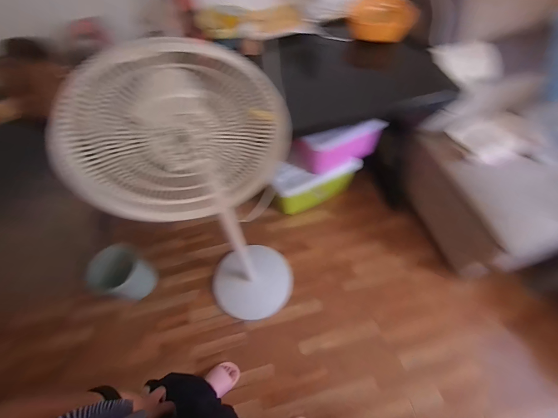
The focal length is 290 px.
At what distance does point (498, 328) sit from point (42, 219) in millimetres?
1823

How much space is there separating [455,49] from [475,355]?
1.200 metres

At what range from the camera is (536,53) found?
112.0 centimetres

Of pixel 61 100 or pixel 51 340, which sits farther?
pixel 51 340

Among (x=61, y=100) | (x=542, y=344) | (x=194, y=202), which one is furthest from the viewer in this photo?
(x=542, y=344)

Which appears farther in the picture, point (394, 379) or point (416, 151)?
point (416, 151)

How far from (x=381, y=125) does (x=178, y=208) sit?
0.971 meters

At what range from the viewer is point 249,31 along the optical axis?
1.079m

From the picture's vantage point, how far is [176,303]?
134.7 centimetres

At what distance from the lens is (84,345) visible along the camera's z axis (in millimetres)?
1261

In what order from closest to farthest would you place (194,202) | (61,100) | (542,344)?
(61,100)
(194,202)
(542,344)

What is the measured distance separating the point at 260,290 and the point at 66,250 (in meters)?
0.821

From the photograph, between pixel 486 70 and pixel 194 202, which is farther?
pixel 486 70

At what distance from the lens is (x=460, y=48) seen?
1.117 m

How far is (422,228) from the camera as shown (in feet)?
4.617

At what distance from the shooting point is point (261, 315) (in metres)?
1.302

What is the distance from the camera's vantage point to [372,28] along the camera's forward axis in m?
1.108

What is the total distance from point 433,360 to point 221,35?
59.43 inches

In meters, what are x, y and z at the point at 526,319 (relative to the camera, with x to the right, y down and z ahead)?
(0.977, 0.435, 1.140)

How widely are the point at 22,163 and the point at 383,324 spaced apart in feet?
5.680

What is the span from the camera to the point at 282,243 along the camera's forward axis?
56.78 inches

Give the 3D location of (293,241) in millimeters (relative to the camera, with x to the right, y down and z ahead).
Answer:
(72, 164, 1467)

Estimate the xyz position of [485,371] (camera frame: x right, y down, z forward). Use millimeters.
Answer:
(794, 627, 1114)
